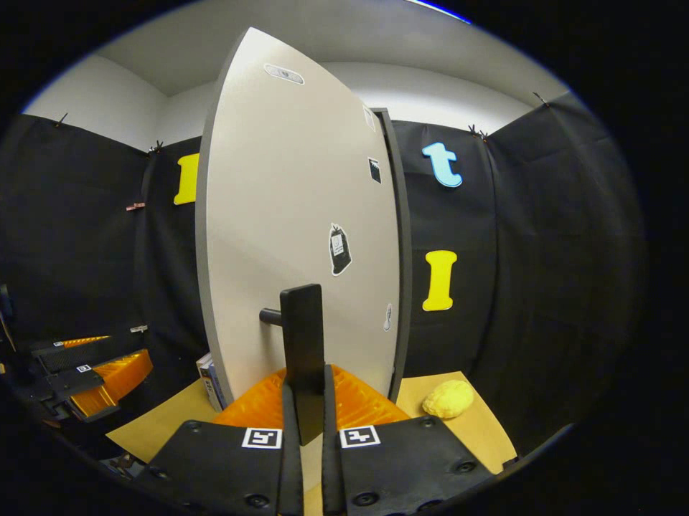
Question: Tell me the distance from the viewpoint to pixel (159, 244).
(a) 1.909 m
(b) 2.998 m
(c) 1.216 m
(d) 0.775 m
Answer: d

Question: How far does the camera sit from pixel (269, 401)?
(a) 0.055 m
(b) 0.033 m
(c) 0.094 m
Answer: c

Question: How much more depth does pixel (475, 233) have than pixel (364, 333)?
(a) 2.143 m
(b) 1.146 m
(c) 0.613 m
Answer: c

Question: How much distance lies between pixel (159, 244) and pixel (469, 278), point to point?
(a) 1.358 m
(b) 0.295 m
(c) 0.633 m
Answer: a

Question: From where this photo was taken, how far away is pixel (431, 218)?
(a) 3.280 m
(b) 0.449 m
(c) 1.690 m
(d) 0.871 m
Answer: d

